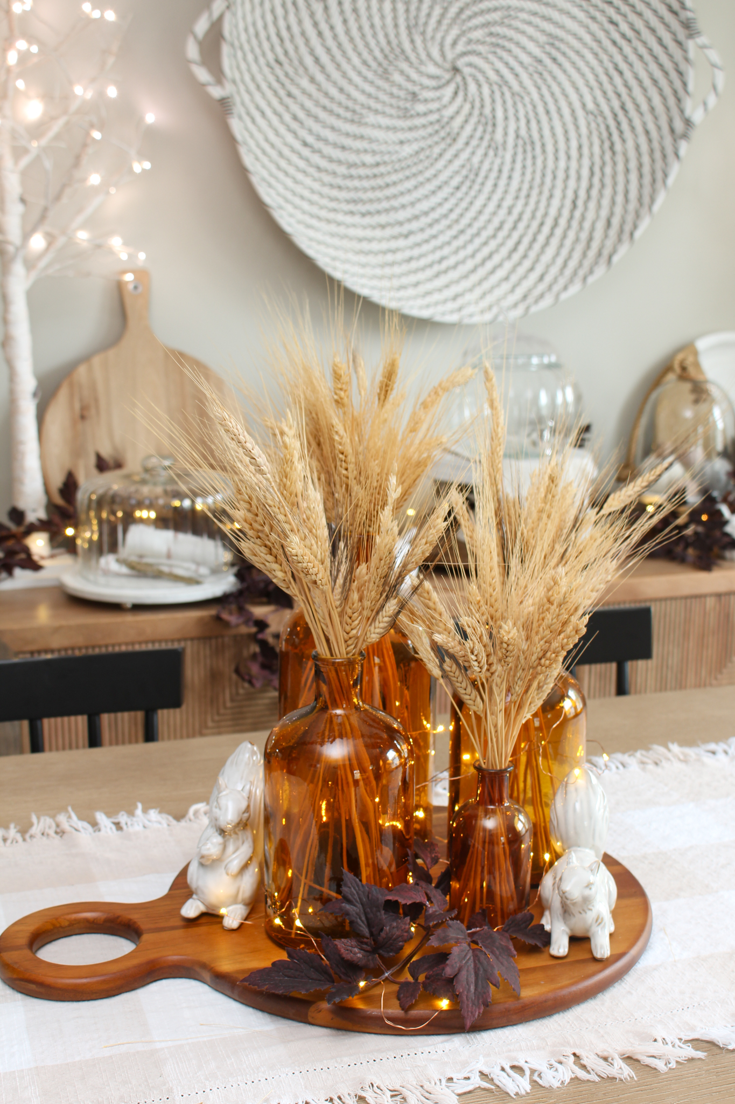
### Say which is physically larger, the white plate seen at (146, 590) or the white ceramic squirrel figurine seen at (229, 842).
Looks like the white plate.

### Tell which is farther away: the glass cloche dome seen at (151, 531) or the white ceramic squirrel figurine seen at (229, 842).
The glass cloche dome.

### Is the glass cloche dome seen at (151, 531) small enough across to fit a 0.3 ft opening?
No.

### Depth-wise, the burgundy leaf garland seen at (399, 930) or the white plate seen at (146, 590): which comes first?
That would be the burgundy leaf garland.

